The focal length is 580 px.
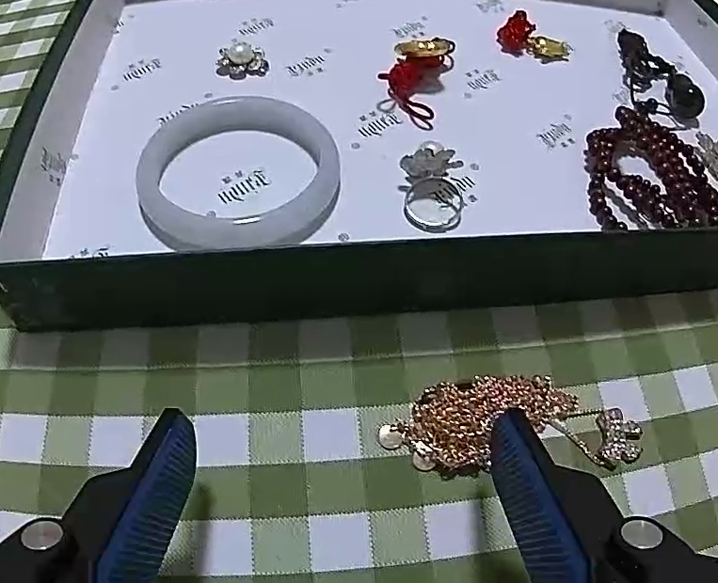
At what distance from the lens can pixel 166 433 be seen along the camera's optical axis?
10.7 cm

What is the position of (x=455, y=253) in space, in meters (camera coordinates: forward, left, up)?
(0.144, -0.024, 0.010)

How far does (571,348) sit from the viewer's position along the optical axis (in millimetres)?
167

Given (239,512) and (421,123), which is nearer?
(239,512)

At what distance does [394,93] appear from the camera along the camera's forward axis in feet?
0.740

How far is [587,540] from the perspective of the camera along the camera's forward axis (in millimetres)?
77

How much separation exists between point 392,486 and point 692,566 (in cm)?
8.4

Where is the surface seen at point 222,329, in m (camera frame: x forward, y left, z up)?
(0.163, 0.039, -0.011)

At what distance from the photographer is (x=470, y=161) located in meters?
0.207

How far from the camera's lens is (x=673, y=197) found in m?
0.201

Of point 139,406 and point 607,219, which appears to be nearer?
point 139,406

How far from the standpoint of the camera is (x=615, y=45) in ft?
0.887

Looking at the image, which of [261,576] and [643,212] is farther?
[643,212]

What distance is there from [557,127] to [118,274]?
179 mm

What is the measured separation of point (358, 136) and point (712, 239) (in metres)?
0.130

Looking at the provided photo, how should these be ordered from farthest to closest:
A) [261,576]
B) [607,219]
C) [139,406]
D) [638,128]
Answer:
[638,128] > [607,219] > [139,406] > [261,576]

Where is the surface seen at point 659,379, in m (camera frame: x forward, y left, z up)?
(0.162, -0.093, -0.028)

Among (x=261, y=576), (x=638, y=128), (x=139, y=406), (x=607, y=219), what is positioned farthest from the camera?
(x=638, y=128)

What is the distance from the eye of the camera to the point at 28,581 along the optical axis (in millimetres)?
63

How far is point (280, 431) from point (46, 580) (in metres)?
0.085

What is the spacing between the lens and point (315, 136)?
19.8 centimetres

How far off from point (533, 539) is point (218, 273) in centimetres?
9.4

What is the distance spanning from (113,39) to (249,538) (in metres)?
0.233
